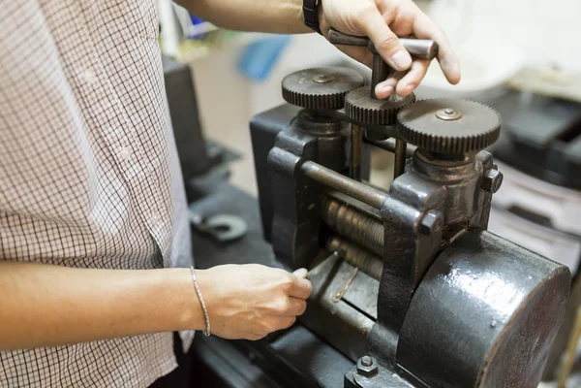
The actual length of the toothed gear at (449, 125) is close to 4 inches.
